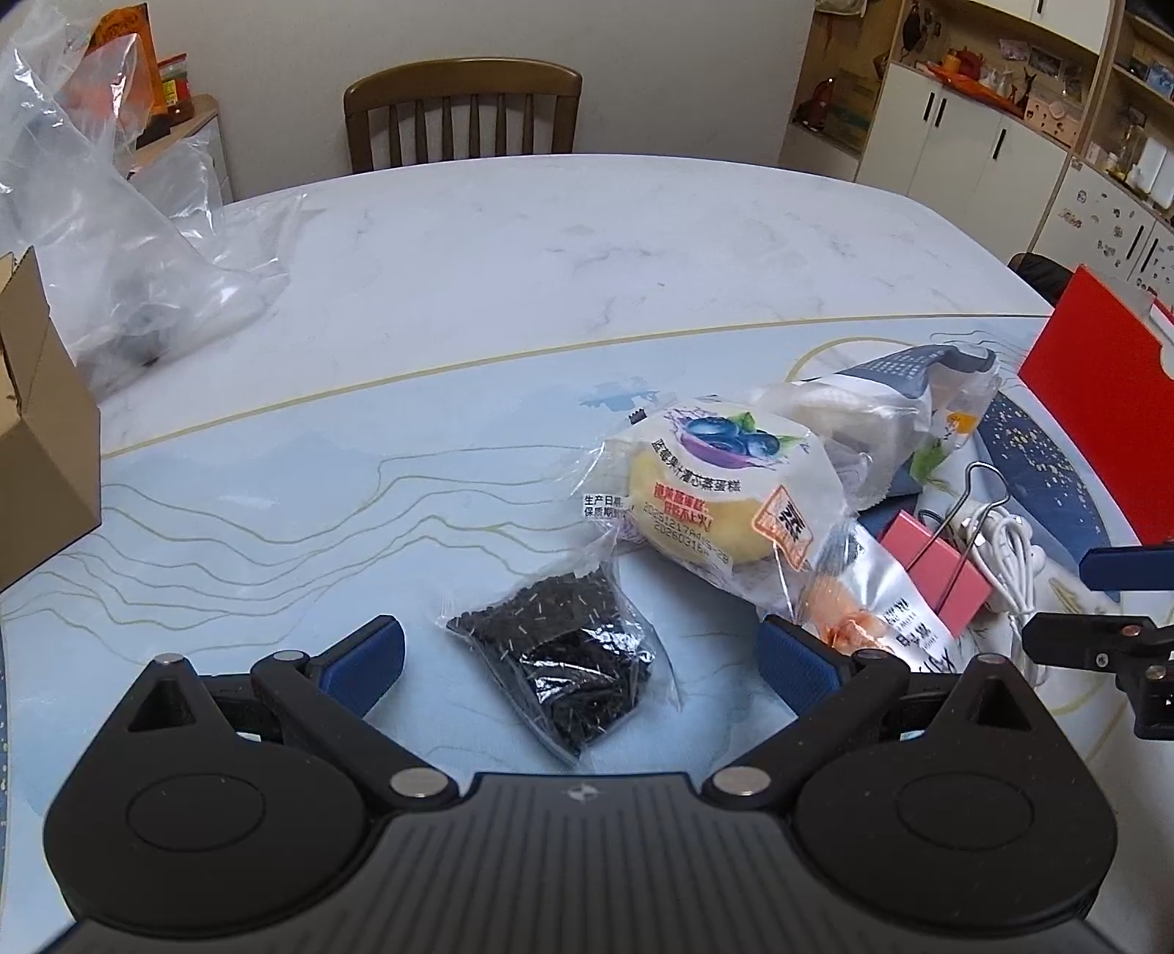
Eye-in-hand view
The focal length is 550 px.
Query: What's the depth of the small dark packet in this frame?
[A] 0.083 m
[B] 0.140 m
Result: [B] 0.140 m
Query: I'm curious how wide the small dark packet is.
[A] 0.043 m
[B] 0.011 m
[C] 0.021 m
Result: [A] 0.043 m
